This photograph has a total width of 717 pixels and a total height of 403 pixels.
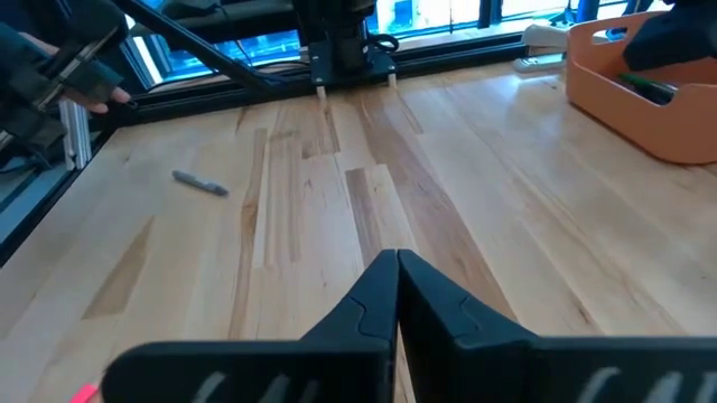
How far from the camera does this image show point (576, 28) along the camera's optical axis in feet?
1.336

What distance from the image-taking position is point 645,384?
0.117ft

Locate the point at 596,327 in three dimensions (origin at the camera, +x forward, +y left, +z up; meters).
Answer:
(0.216, -0.139, -0.075)

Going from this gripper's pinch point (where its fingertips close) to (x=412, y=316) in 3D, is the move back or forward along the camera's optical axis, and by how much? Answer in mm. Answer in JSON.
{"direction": "back", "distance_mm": 25}

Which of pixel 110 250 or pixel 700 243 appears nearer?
pixel 700 243

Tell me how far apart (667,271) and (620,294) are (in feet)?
0.137

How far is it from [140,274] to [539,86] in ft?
1.644

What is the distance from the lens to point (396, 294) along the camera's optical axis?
76 mm

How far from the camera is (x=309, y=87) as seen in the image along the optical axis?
53.5cm

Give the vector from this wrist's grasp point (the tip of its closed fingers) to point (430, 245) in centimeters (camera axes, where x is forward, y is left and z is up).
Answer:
(17.3, -4.0, -1.5)

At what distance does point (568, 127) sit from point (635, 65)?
0.343 feet

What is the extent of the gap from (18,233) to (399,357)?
1.271 ft

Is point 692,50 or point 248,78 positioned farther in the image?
point 248,78

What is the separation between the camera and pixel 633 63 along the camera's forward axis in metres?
0.399

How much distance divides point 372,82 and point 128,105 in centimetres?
35.0

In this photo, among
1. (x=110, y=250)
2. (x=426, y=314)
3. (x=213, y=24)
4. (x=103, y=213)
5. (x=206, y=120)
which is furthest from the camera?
(x=213, y=24)

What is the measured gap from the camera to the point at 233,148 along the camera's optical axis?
1.434ft

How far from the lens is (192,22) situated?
767mm

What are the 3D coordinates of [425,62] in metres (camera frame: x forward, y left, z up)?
(0.543, -0.090, 0.210)

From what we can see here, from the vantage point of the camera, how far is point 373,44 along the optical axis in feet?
1.848

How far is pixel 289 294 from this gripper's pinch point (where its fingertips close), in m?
0.171

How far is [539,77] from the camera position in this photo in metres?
0.502

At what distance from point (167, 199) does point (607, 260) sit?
39.2cm

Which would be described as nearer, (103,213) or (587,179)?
(587,179)

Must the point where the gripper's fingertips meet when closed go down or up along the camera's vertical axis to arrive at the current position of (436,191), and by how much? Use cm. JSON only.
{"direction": "up", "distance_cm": 2.8}

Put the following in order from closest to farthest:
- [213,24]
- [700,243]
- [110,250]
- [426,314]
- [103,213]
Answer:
[426,314], [700,243], [110,250], [103,213], [213,24]

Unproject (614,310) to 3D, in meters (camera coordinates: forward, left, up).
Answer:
(0.224, -0.155, -0.067)
